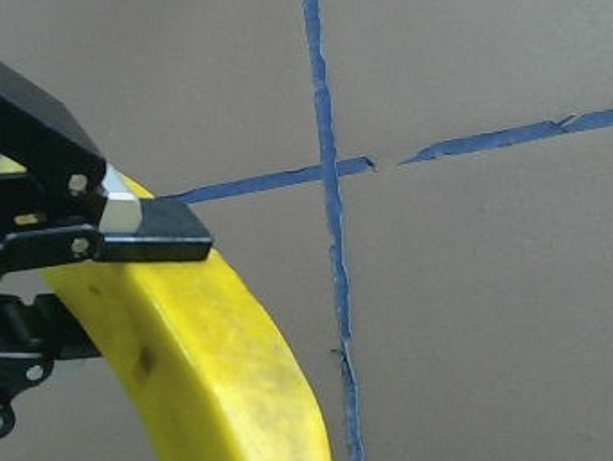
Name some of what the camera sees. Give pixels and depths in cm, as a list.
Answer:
- banana (245, 454): 18.9 cm

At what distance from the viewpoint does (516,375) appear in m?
0.420

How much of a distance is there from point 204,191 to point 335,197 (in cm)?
8.2

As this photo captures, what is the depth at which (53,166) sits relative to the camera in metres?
0.176

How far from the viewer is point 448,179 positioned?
1.547 ft

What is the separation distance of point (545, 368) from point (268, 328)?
9.40 inches

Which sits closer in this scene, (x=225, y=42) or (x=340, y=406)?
(x=340, y=406)

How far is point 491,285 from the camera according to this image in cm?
44.1

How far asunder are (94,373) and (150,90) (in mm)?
193

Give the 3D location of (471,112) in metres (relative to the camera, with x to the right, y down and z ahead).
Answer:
(0.093, -0.067, 0.485)

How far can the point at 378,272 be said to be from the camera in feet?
1.502

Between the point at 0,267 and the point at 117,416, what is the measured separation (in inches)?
11.81

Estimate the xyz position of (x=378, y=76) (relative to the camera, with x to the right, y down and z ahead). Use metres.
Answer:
(0.043, -0.093, 0.510)

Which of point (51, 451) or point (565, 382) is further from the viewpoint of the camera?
point (51, 451)

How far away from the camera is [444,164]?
1.561ft

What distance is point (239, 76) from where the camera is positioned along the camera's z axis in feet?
1.757

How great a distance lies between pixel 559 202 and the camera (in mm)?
451

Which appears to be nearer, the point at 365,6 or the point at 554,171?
the point at 554,171
